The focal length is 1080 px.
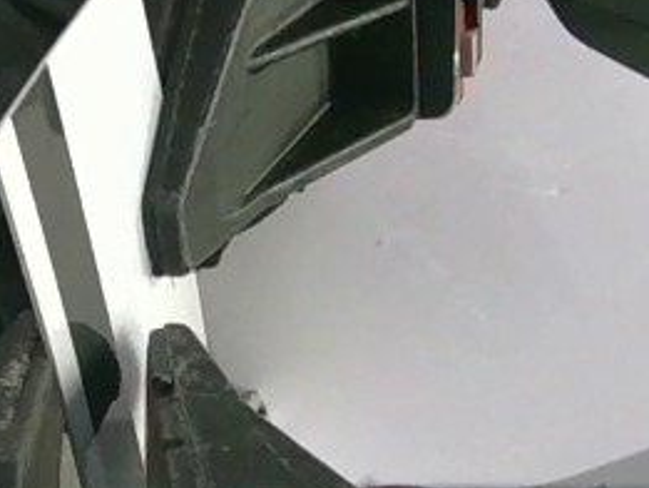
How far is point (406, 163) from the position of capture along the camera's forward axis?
29.28 inches

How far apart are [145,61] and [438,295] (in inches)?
24.77

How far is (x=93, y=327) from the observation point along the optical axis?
0.133 m

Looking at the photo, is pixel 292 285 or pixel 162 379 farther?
pixel 292 285

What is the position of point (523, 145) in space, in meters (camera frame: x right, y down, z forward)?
(0.125, -0.065, 0.736)

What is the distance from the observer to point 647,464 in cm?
47.7

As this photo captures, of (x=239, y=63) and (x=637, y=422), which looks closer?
(x=239, y=63)

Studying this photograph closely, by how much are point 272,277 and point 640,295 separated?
0.241 meters

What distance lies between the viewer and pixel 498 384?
30.81 inches

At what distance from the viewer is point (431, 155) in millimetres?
742

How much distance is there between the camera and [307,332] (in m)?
0.781

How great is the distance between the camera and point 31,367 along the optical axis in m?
0.118

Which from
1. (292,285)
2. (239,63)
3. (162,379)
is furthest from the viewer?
(292,285)

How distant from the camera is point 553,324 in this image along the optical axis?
76.7cm

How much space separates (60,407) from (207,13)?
6.7cm

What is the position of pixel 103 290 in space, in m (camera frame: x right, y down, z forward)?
(-0.029, 0.006, 0.137)

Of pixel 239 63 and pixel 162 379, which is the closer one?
pixel 162 379

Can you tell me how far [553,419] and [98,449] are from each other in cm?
67.7

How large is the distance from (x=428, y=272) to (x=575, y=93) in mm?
151

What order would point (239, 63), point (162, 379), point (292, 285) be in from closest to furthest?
point (162, 379) → point (239, 63) → point (292, 285)

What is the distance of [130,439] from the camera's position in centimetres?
14.6

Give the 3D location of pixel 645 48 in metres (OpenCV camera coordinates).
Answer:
(0.081, -0.051, 0.297)

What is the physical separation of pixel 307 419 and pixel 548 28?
31.8 cm
